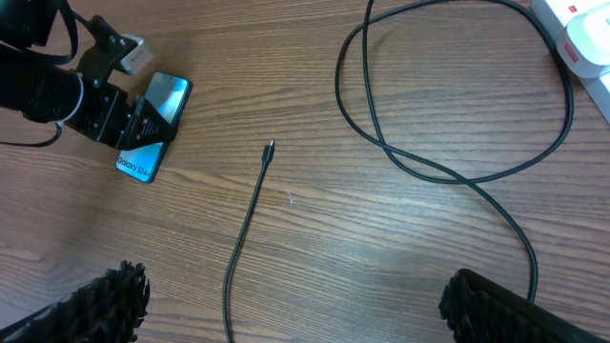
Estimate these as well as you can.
What's the z-distance of the spot at pixel (566, 206) from the camera? -> 27.3 cm
I need the actual distance from the spot at pixel (25, 272) to the spot at pixel (436, 30), not the on-screen one. -> 69.3 cm
If you measured from the camera, would the spot at pixel (192, 117) or the spot at pixel (436, 30) be closer? -> the spot at pixel (436, 30)
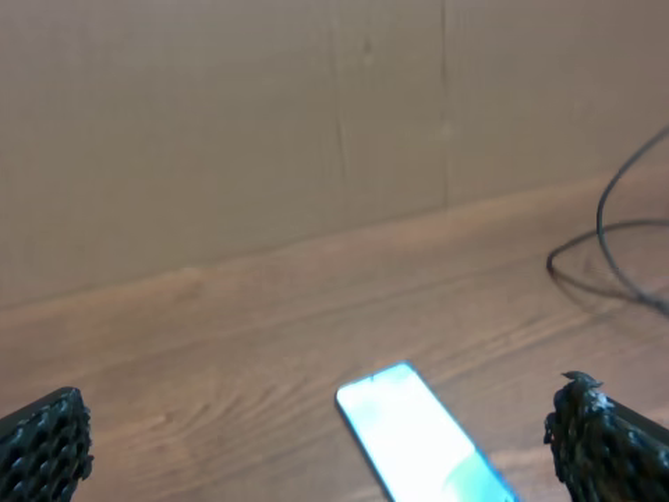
What's the z-distance of the spot at pixel (559, 36) from the camera? -> 60.8 cm
I need the actual distance from the spot at pixel (114, 23) to the spot at pixel (28, 194), not the on-screen one. -> 23.3 cm
If you measured from the camera, would the spot at pixel (114, 23) or the spot at pixel (49, 314) be closer? -> the spot at pixel (114, 23)
